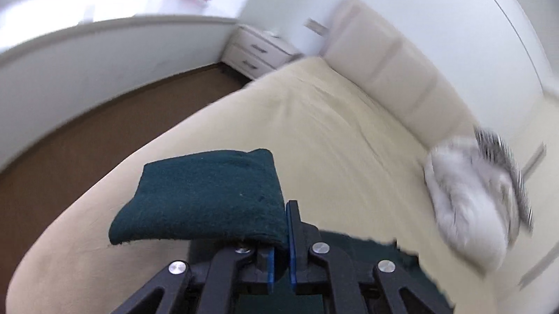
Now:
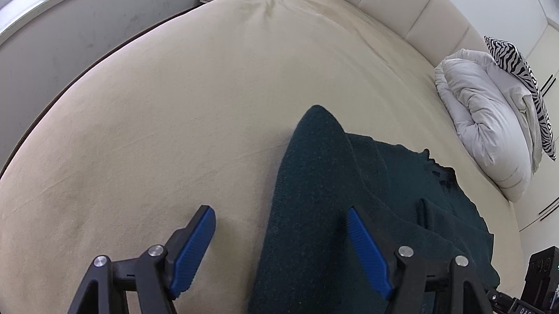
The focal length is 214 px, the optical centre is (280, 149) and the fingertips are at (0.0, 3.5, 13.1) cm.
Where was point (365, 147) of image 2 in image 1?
[341, 240]
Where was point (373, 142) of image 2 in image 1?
[346, 234]
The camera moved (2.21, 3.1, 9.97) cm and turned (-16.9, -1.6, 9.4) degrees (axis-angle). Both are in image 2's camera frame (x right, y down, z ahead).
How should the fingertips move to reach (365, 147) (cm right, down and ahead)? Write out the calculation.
In image 1: (341, 240)
Lens distortion: too large to triangulate
Estimated depth ≈ 21.2 cm
Right of the camera ≈ 9.0 cm
Down from the camera ≈ -0.3 cm
From the fingertips = (right, down, depth) - fingertips = (9.0, -0.3, 21.2) - (0.0, 3.5, 13.1) = (9.0, -3.8, 8.1) cm
Between the fingers? no
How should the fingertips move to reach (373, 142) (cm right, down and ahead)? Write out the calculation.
In image 1: (346, 234)
Lens distortion: too large to triangulate
Estimated depth ≈ 22.2 cm
Right of the camera ≈ 10.4 cm
Down from the camera ≈ -0.9 cm
From the fingertips = (right, down, depth) - fingertips = (10.4, -0.9, 22.2) - (0.0, 3.5, 13.1) = (10.4, -4.4, 9.1) cm
Between the fingers? no
